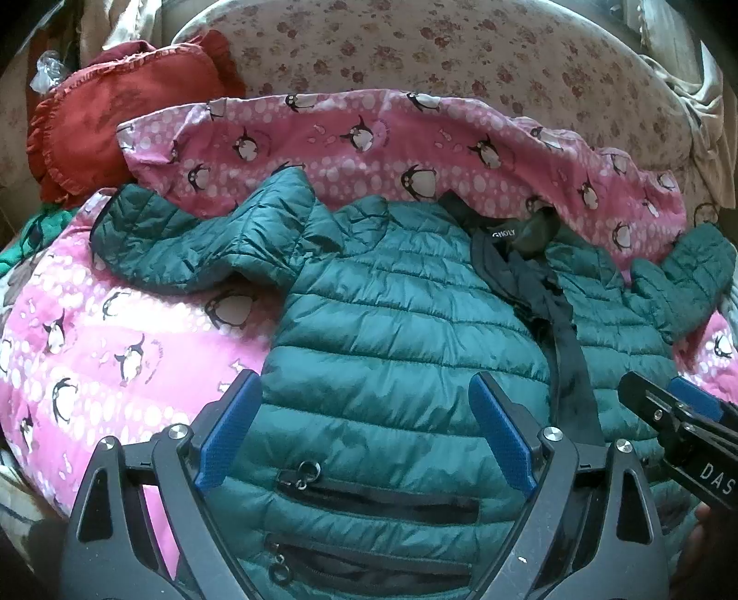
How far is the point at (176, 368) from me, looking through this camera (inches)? 7.6 inches
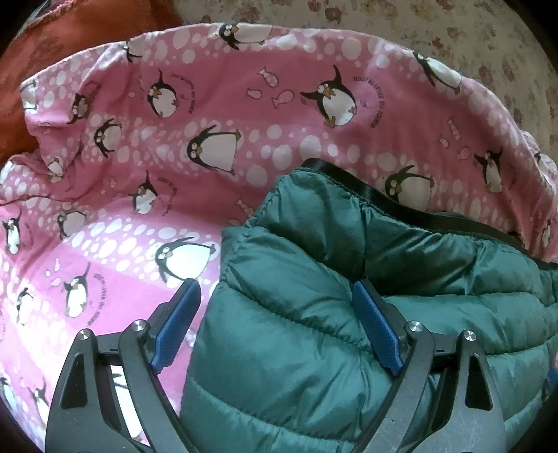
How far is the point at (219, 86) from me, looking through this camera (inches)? 6.7 inches
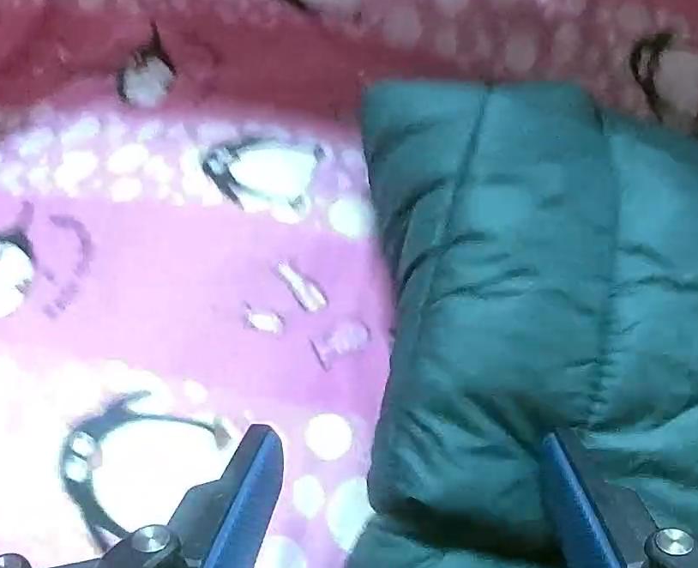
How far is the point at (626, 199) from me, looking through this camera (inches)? 6.2 inches
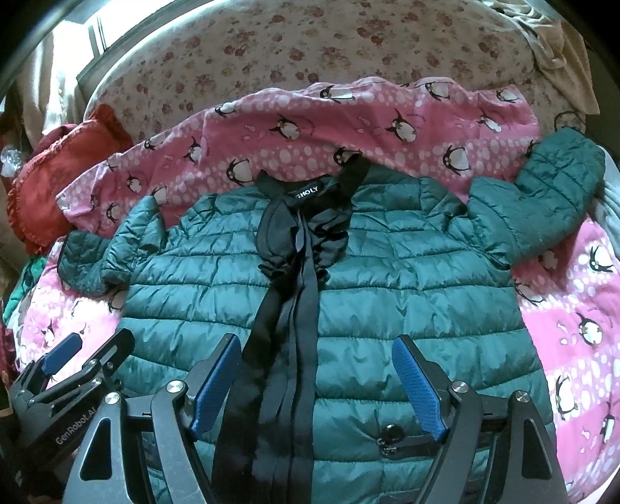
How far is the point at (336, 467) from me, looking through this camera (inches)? 4.6 inches
